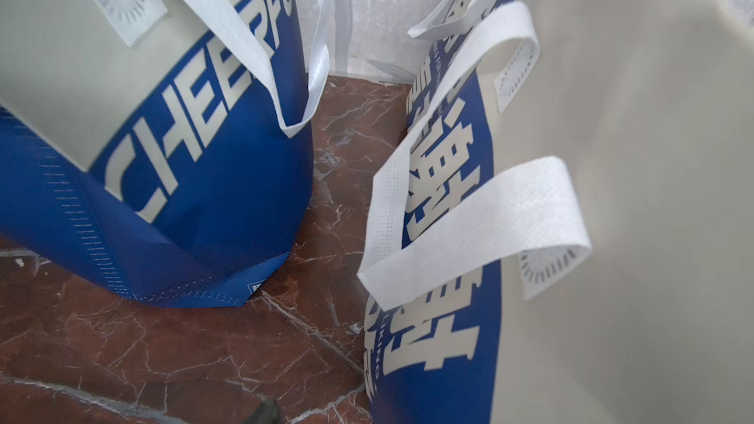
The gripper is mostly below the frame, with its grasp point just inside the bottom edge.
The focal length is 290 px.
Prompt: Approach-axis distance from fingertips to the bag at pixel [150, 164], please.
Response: 6.2 centimetres in the pointing direction.

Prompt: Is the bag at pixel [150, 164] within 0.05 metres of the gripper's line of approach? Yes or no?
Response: no

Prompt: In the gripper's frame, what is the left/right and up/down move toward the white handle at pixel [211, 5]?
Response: It's 7.3 centimetres left and 11.5 centimetres up in the gripper's frame.

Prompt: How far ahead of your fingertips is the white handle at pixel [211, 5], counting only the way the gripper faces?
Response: 7.6 centimetres.

